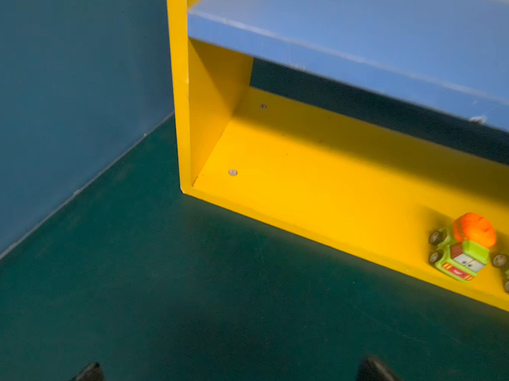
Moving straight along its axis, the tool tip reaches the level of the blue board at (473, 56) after 4.0 in.
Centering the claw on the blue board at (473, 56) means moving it 5.3 in to the right and 4.0 in up.
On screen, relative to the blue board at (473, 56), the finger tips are lower.
